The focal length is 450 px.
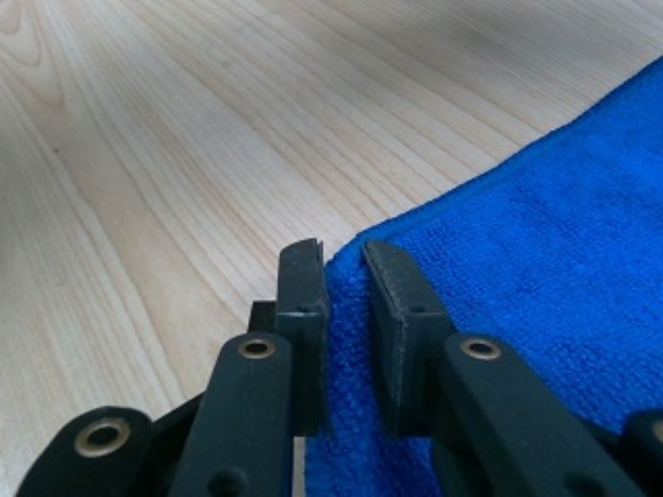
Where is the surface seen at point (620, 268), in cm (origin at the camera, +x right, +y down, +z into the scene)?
(6.7, 0.5, 10.9)

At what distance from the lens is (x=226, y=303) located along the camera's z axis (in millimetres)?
134

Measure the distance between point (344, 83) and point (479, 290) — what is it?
0.11 metres

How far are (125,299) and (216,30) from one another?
0.471 feet

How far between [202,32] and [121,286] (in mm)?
139

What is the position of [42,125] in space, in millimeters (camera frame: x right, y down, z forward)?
(-124, -53, 184)

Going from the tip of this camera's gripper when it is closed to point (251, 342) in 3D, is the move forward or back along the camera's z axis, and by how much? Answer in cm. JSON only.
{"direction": "back", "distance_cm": 4.1}

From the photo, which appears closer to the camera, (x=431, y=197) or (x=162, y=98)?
(x=431, y=197)

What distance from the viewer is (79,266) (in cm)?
14.4

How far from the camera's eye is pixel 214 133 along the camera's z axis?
17.4 cm

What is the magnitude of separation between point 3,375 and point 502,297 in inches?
5.48

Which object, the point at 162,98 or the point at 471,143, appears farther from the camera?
the point at 162,98

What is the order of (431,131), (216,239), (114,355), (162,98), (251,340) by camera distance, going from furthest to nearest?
(162,98) > (431,131) > (216,239) > (114,355) > (251,340)

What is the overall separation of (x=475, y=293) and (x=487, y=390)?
52 millimetres

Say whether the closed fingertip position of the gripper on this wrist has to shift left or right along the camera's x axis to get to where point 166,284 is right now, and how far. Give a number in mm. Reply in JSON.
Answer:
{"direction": "left", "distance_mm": 53}

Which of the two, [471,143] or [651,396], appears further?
[471,143]

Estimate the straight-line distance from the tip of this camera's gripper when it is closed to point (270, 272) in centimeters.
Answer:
3.3

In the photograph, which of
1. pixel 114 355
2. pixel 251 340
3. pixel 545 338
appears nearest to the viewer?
pixel 251 340

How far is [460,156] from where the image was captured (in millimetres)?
160

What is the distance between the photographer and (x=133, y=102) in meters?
0.19

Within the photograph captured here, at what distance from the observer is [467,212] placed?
134 millimetres

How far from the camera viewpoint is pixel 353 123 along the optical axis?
172 mm

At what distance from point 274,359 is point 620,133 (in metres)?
0.15

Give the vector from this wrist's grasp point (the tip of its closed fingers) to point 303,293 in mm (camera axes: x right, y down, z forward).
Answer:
(-6, 2, -29)

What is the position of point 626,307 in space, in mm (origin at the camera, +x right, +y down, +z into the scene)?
(63, 13, 100)

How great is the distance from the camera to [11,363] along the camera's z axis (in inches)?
4.99

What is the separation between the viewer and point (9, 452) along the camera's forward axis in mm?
113
